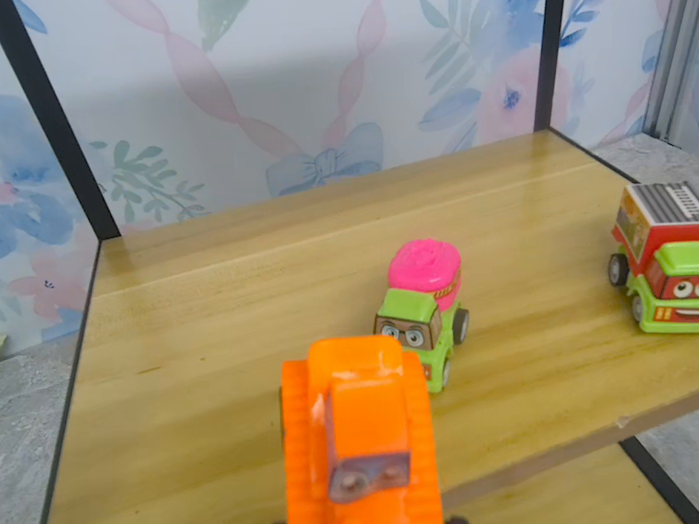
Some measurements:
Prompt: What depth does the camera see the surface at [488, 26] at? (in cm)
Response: 56.2 cm.

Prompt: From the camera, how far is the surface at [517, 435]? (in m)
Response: 0.163 m.

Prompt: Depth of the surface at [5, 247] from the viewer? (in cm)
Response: 47.5 cm.

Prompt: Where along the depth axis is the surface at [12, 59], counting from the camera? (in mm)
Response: 234 mm.

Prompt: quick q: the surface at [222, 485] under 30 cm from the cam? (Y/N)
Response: Y.

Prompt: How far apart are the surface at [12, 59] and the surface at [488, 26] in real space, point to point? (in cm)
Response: 48.2 cm.

